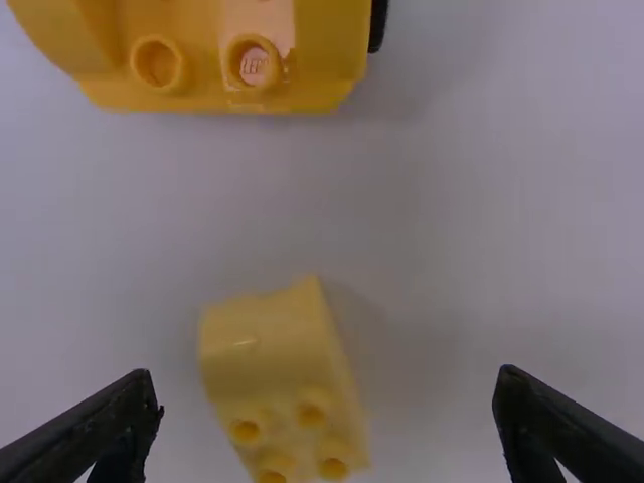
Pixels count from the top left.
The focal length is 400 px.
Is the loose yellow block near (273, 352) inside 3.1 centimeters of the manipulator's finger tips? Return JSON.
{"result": true}

